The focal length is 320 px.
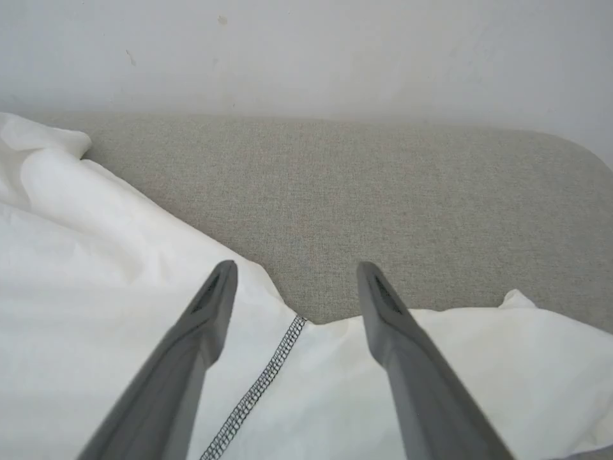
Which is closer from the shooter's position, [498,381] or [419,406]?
[419,406]

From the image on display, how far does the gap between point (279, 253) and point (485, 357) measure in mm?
146

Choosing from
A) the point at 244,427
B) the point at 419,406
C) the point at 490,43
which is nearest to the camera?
the point at 419,406

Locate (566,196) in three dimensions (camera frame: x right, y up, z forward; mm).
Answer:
(244, 32, 297)

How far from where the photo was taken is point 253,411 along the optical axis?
0.169m

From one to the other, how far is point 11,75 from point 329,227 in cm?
47.9

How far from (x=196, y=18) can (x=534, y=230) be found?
0.391 meters

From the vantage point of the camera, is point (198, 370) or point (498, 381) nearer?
point (198, 370)

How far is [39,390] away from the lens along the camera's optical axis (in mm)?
169

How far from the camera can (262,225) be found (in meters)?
0.243

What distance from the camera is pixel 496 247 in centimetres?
25.1

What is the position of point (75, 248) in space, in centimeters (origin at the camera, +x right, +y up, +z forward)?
(-16.6, -1.4, 21.7)

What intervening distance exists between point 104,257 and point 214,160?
0.402 ft

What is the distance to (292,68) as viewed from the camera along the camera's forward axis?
0.379 meters

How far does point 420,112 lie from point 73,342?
44.9cm

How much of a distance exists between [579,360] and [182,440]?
0.739 ft

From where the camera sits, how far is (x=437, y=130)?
0.334 metres

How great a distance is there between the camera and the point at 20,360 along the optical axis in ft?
0.578

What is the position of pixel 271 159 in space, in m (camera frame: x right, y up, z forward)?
(-0.033, 0.065, 0.290)

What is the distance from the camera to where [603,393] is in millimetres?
180

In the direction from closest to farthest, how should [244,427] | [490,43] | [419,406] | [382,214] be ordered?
[419,406] → [244,427] → [382,214] → [490,43]

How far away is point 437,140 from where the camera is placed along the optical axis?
0.324 meters

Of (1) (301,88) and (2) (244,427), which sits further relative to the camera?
(1) (301,88)
